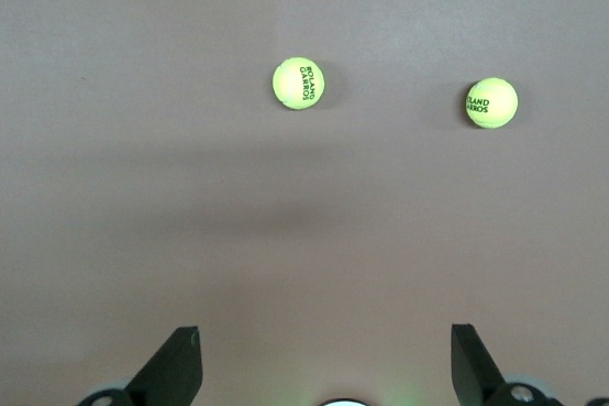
How broad is the yellow-green tennis ball @ (299, 81)? Roughly is fine. Tell me briefly.
Answer:
Probably around 3 in.
